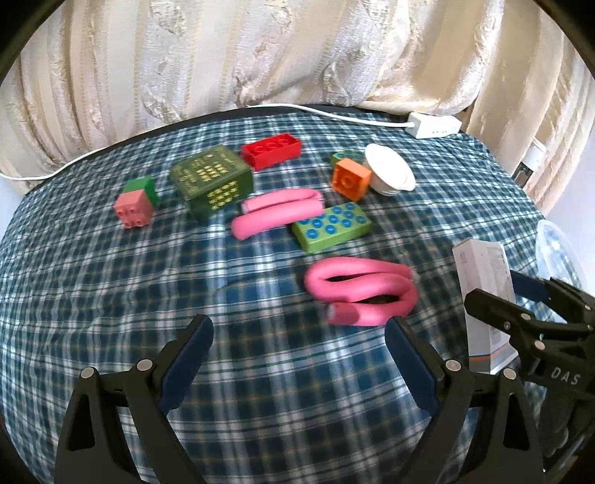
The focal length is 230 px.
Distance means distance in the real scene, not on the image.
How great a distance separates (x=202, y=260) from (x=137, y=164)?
0.22 metres

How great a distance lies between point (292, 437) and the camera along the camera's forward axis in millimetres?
101

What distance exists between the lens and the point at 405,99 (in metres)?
0.33

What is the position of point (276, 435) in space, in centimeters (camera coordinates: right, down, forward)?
(-1.3, 10.6, 10.2)

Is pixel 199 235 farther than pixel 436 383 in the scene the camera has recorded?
Yes

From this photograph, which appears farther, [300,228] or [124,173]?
[124,173]

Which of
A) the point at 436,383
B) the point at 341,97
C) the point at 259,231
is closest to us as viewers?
the point at 436,383

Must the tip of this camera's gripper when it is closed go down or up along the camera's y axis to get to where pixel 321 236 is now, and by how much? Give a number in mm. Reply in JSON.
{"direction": "up", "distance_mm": 46}

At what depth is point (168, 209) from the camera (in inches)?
7.90

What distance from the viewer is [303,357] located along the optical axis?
0.13 metres

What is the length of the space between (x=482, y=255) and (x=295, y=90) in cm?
38.6

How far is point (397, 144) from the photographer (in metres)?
0.31

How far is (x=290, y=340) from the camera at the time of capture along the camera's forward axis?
138 mm

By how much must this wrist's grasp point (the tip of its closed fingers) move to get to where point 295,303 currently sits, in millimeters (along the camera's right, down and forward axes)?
(-2, 0, 23)

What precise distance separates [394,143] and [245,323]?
332 mm

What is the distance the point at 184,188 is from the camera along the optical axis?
0.17m

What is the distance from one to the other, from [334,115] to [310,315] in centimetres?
32.6

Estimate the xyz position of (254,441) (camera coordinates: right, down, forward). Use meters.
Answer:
(-0.026, 0.110, 0.098)

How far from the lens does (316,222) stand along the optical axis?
17.9 centimetres

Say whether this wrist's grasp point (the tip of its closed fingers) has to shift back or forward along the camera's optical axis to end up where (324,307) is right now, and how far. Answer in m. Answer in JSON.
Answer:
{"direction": "forward", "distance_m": 0.022}

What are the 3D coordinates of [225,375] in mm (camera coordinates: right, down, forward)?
(-45, 76, 121)

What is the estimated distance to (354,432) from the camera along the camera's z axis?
0.10m

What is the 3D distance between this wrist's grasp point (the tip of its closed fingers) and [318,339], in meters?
0.03

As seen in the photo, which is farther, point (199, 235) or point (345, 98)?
point (345, 98)

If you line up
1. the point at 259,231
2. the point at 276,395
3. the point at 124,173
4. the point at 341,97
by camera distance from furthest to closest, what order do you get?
the point at 341,97 → the point at 124,173 → the point at 259,231 → the point at 276,395

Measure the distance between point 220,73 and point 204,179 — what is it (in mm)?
254

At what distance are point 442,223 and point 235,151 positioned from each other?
25.5 cm
